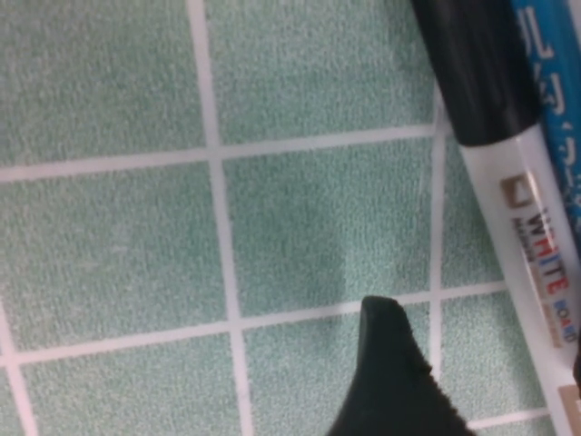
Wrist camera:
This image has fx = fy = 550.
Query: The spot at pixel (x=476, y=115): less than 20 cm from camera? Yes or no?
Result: Yes
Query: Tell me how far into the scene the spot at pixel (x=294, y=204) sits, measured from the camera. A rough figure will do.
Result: I'd estimate 12 cm.
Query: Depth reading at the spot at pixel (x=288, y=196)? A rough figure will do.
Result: 12 cm, roughly.
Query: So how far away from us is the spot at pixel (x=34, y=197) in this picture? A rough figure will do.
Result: Roughly 11 cm.
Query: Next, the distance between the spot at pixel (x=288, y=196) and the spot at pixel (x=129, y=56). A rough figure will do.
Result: My estimate is 4 cm.
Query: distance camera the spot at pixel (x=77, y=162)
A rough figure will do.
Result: 11 cm from the camera.
